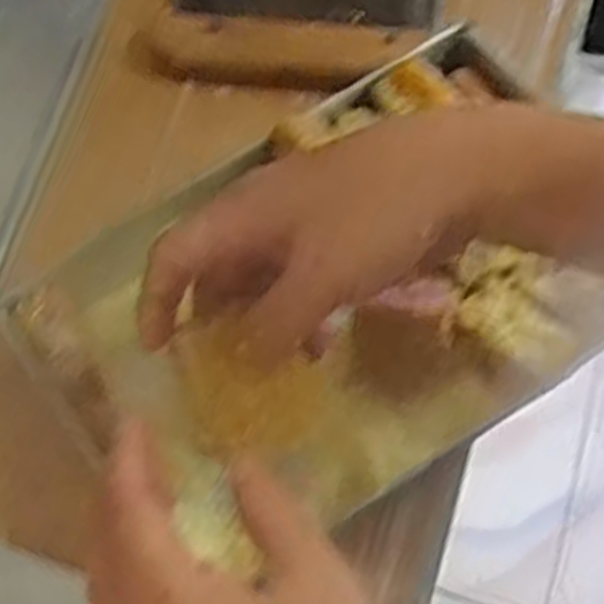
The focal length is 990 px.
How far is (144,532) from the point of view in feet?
0.944

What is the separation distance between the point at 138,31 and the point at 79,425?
239 millimetres

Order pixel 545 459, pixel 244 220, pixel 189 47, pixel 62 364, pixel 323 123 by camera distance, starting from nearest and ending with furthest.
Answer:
pixel 244 220 → pixel 62 364 → pixel 323 123 → pixel 189 47 → pixel 545 459

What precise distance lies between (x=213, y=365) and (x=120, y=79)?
0.729 ft

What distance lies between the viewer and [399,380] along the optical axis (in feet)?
1.441

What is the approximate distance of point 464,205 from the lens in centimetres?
32.6

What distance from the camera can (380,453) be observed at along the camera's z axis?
42.8 cm

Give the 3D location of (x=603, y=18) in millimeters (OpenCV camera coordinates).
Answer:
(464, -439, 1622)

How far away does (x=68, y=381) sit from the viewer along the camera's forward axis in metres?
0.398

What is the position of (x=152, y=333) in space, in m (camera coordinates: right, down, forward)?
(-0.056, 0.012, 0.369)

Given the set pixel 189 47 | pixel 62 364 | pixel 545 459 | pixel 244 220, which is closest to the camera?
pixel 244 220

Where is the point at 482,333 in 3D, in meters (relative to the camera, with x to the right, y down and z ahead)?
(0.077, 0.014, 0.440)

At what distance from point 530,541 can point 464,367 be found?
904 millimetres

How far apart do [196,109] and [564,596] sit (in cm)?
91.0

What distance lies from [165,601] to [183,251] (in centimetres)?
13.3

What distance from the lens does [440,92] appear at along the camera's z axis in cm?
46.9

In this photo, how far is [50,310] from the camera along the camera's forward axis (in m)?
0.422

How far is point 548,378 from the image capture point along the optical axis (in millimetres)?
427

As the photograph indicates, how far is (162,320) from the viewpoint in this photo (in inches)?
14.50

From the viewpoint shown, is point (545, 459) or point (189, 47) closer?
point (189, 47)

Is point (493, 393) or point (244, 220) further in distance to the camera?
point (493, 393)

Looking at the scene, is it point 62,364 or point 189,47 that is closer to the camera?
point 62,364
